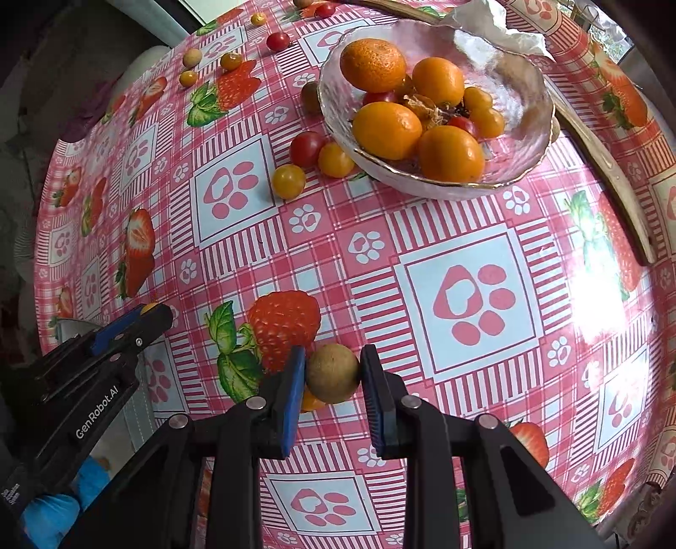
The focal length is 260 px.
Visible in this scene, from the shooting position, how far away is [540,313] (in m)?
0.11

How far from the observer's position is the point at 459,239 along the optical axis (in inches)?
5.12

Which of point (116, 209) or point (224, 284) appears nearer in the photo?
point (224, 284)

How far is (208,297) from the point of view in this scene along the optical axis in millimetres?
170

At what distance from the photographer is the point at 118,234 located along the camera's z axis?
8.31 inches

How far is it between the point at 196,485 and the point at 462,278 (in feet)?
0.48

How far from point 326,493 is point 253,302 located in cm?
14.4

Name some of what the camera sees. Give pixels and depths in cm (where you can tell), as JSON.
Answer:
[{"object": "glass bowl", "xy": [523, 127]}, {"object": "orange tomato", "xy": [312, 402]}, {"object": "round brown fruit", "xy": [332, 373], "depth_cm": 11.0}]

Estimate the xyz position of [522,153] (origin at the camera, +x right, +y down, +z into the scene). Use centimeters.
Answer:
(10.3, -7.3, 9.8)

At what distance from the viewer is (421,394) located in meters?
0.13

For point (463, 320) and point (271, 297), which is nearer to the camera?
point (463, 320)

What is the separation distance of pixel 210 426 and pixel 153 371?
0.568 ft

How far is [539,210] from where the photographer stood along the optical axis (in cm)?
11.6

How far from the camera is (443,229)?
0.13m

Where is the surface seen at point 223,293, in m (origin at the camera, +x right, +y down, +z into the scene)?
(-0.073, 0.003, 0.166)

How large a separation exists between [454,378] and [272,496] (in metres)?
0.16

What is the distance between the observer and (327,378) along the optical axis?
110 millimetres

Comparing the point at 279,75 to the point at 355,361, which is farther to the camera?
the point at 279,75
